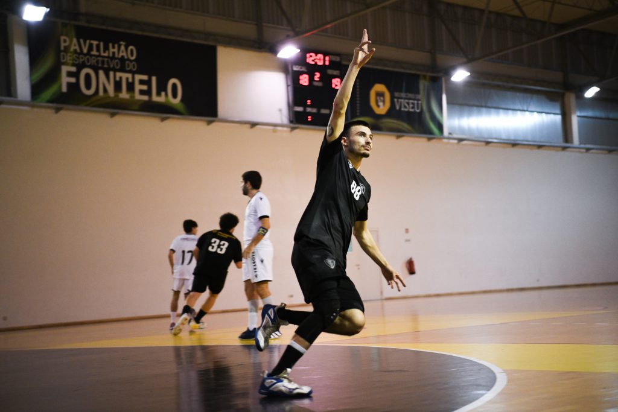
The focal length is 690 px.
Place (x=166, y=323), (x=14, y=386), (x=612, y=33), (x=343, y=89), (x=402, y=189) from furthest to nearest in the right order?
(x=612, y=33) > (x=402, y=189) > (x=166, y=323) > (x=14, y=386) > (x=343, y=89)

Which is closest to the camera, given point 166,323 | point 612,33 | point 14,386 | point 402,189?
point 14,386

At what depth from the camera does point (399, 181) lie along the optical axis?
2184 centimetres

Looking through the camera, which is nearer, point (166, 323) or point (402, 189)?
point (166, 323)

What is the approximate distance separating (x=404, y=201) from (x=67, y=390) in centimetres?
1734

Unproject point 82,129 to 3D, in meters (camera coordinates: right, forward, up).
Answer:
(-5.47, 16.58, 1.84)

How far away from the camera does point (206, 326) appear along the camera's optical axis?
12.5 meters

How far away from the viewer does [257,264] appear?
9320mm

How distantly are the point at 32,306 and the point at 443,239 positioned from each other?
12.9 m

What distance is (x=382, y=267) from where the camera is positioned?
5.18m

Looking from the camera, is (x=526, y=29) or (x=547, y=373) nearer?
(x=547, y=373)

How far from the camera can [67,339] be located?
11.2 meters

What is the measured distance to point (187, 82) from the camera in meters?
18.1

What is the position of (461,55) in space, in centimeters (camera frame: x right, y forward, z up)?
(530, 2383, 523)

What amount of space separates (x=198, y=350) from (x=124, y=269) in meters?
9.32

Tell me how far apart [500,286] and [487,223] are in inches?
86.1

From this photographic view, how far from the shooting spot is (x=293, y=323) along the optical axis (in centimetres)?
509

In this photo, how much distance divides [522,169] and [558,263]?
3.70 meters

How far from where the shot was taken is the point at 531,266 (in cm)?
2434

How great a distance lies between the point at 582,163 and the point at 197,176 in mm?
15602

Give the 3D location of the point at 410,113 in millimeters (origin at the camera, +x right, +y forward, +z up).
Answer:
(3305, 22266, 3001)

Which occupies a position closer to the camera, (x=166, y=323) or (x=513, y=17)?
(x=166, y=323)

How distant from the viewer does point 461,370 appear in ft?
17.5
